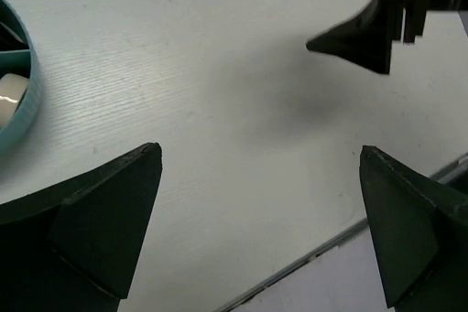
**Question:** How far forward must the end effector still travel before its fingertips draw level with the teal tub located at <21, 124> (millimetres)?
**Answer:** 95 mm

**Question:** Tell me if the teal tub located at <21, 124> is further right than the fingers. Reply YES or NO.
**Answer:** NO

